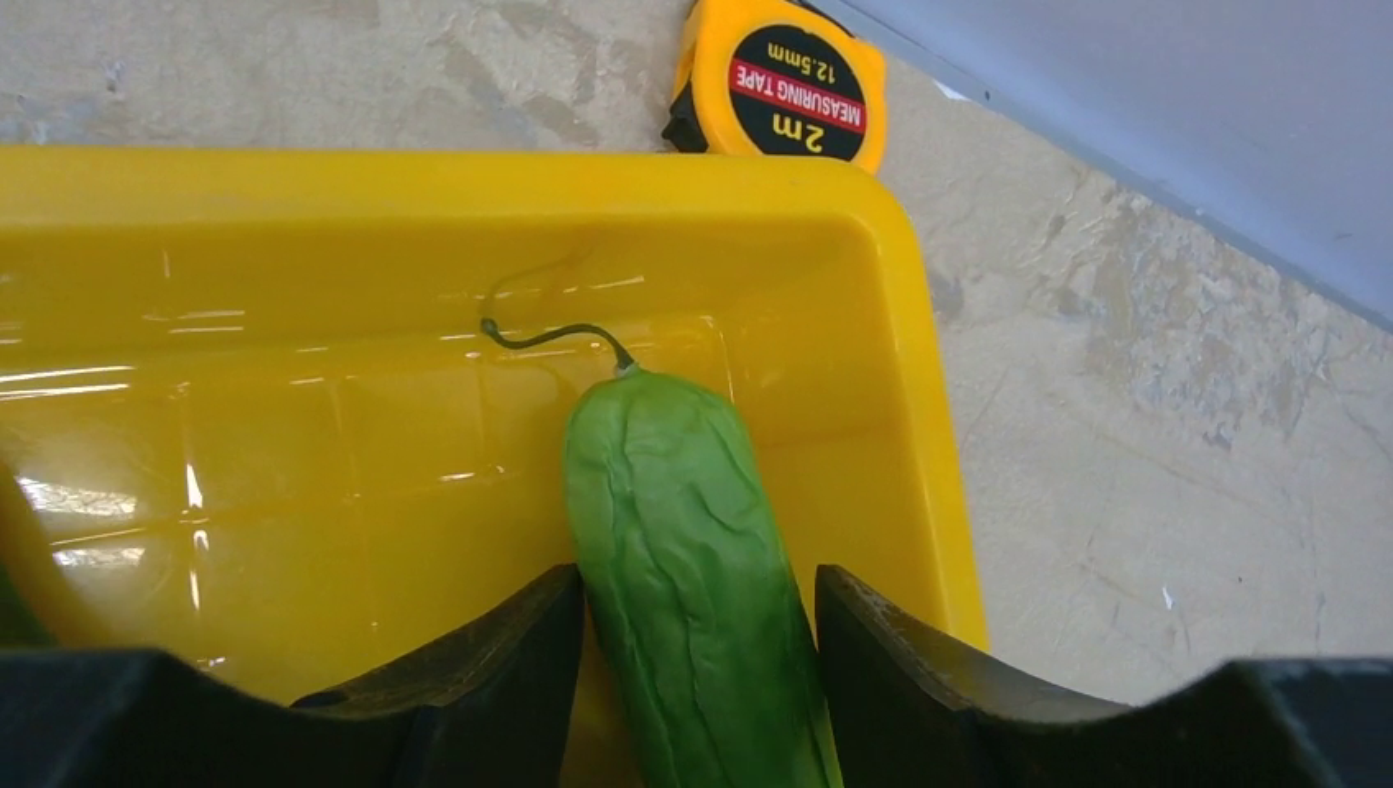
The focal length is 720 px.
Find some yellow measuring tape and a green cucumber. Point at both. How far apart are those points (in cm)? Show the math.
Yellow measuring tape: at (772, 82), depth ≈ 17.7 cm
Green cucumber: at (672, 493), depth ≈ 12.5 cm
Offset in the image plane ≈ 9.8 cm
Depth offset = 17.7 − 12.5 = 5.2 cm
Distance = √(offset in the image plane² + depth offset²) = √(9.8² + 5.2²) = 11.1 cm
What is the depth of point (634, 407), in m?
0.13
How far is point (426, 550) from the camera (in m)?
0.15
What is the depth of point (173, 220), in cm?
9.0
